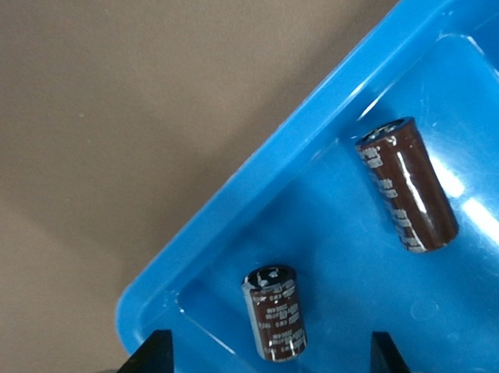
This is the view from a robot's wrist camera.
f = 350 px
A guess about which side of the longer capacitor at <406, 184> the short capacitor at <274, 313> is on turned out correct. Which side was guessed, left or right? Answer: left
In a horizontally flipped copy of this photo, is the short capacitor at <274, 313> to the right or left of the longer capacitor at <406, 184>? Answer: right
